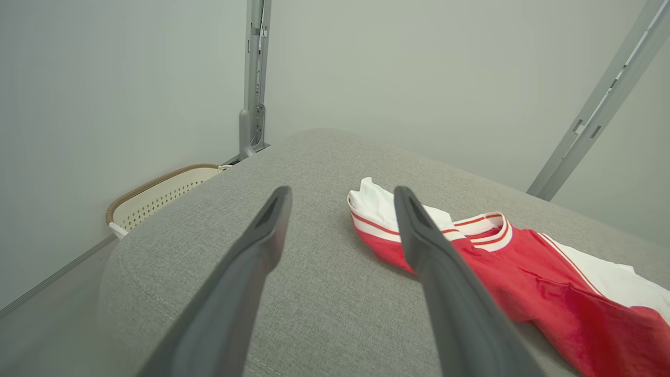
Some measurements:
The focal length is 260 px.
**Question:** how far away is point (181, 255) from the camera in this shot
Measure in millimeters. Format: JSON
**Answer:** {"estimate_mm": 248}

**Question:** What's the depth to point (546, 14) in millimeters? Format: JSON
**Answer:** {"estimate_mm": 589}

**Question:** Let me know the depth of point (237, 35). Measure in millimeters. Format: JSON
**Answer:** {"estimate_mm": 718}

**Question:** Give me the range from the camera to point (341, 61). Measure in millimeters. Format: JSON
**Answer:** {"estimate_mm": 811}

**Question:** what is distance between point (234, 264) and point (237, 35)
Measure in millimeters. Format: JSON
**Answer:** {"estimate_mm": 820}

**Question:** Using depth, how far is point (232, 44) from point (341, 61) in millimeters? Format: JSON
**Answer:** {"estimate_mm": 325}

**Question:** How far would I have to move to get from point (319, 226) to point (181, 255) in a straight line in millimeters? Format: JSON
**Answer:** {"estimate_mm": 143}

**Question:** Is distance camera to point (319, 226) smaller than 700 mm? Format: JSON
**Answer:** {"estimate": true}

